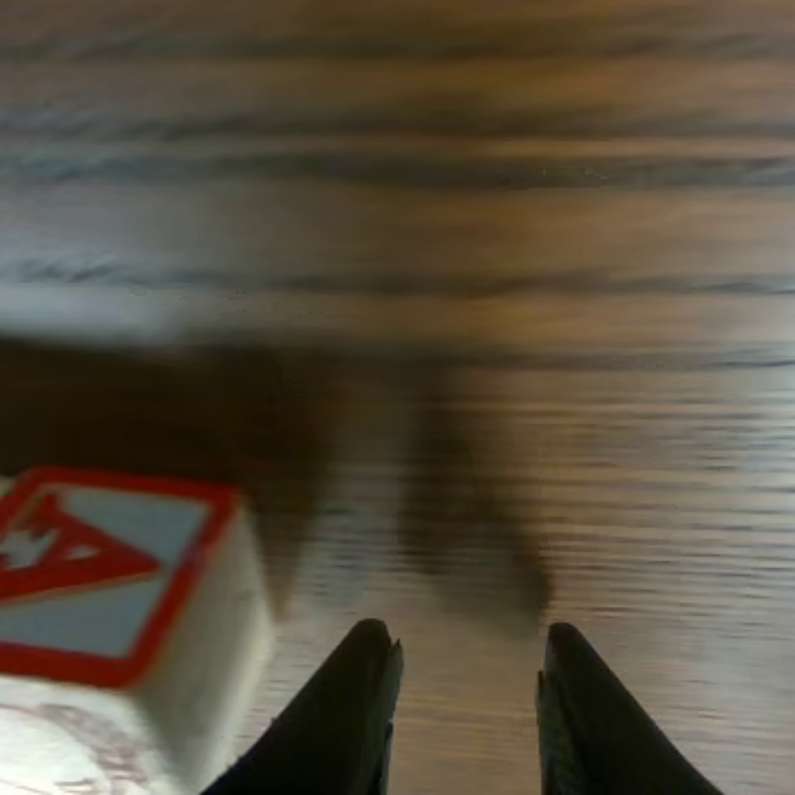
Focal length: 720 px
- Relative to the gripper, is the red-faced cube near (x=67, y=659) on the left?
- yes
